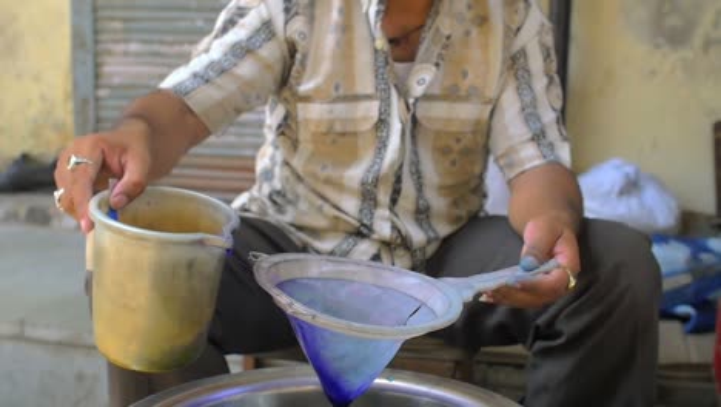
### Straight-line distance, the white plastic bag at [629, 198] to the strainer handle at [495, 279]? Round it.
1.4 m

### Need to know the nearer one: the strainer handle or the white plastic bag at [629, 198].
The strainer handle

